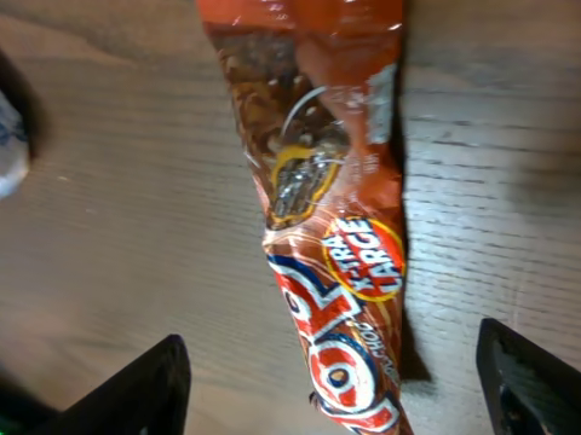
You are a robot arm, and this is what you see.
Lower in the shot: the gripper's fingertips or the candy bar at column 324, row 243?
In the shot, the gripper's fingertips appear lower than the candy bar at column 324, row 243.

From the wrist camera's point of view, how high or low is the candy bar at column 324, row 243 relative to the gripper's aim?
According to the wrist camera, the candy bar at column 324, row 243 sits relative to the claw's center line at 17mm up.

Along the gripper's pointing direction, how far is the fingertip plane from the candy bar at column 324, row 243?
In the pointing direction, the distance still to close between the jaws and the candy bar at column 324, row 243 is 28mm.

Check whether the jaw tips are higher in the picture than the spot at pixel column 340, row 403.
Yes.

